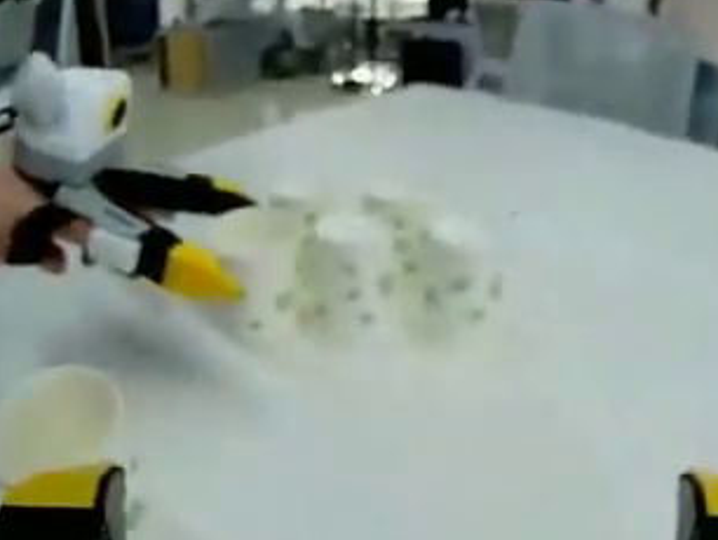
Operator: Which object lies further away from the lens, the spot at pixel 179,66 or the spot at pixel 524,517?
Robot: the spot at pixel 179,66
Operator: Which is nearer in depth, the spot at pixel 324,311 or the spot at pixel 576,88?
Robot: the spot at pixel 324,311
Operator: How far does the spot at pixel 193,210 lie from the point of view of this shot? Roughly is fine.
Robot: 371 mm
Operator: Give the depth of the spot at pixel 442,57 relative to the camera. Roughly is fine.
Robot: 4075 mm
Operator: What's the distance to the spot at pixel 132,355 from the camera position? Roughly is fine.
Robot: 348 mm
